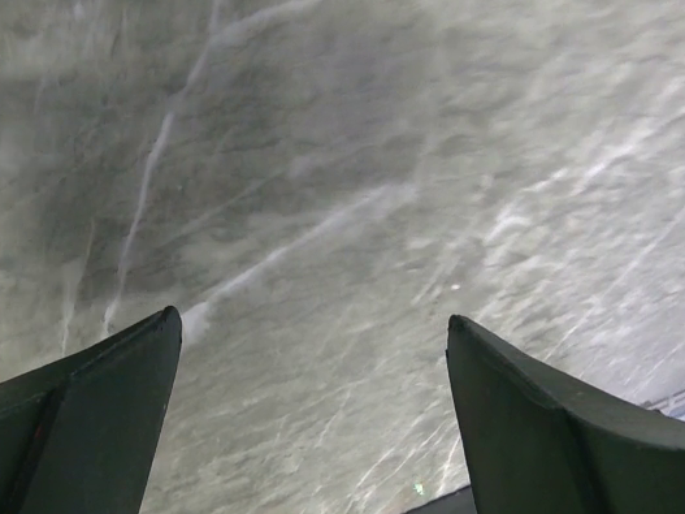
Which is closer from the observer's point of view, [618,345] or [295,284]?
[295,284]

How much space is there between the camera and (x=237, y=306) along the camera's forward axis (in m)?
0.179

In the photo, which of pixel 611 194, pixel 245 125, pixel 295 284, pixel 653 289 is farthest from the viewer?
pixel 653 289

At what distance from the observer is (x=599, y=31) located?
0.580ft

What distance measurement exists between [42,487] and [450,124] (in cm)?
14.9

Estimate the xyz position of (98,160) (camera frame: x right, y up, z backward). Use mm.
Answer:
(-61, 24, -125)

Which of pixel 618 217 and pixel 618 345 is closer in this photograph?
pixel 618 217

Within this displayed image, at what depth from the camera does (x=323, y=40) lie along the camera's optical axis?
0.437ft

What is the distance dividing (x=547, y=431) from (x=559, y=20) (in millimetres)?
140

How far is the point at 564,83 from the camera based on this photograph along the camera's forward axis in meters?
0.185

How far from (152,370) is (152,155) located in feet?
0.180

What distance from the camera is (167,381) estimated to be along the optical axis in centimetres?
13.7

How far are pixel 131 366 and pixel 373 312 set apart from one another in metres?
0.122

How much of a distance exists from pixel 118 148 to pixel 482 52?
111mm

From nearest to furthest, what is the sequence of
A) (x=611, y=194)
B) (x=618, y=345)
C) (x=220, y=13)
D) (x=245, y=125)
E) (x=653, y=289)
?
(x=220, y=13), (x=245, y=125), (x=611, y=194), (x=653, y=289), (x=618, y=345)

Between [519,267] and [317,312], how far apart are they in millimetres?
110

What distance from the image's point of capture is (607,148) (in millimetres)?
223

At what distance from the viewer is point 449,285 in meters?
0.232

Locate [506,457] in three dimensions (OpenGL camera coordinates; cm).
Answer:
(3.2, -3.9, -9.9)

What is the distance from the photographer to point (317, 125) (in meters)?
0.148

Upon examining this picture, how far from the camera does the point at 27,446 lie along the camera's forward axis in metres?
0.075

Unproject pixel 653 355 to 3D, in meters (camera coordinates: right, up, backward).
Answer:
(0.278, -0.089, -0.456)

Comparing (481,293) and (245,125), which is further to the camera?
(481,293)
